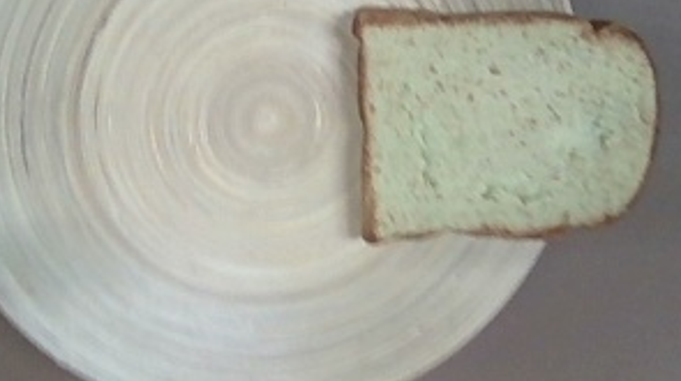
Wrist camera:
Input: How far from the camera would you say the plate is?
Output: 42.5 cm
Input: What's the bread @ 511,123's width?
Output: 14.0 cm
